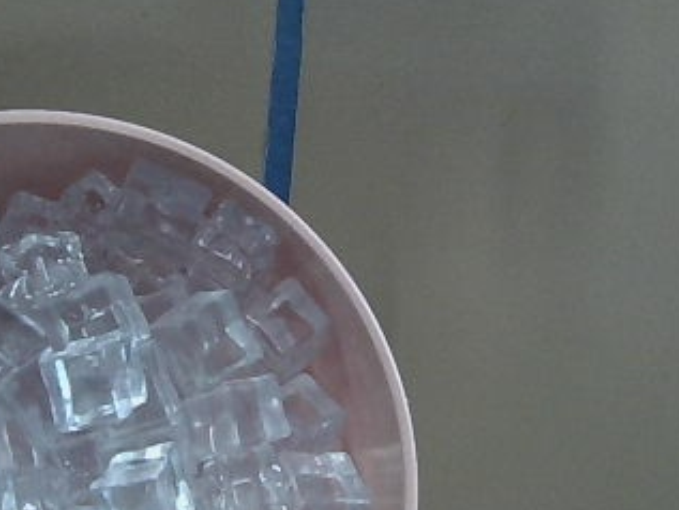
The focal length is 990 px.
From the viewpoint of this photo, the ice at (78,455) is 29.3 cm away.
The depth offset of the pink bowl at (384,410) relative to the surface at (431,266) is -8.6 cm.
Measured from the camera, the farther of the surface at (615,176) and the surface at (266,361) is the surface at (615,176).
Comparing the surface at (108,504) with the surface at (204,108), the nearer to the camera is the surface at (108,504).
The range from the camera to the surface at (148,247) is 29.2 cm.
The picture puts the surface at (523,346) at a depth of 36.1 cm.
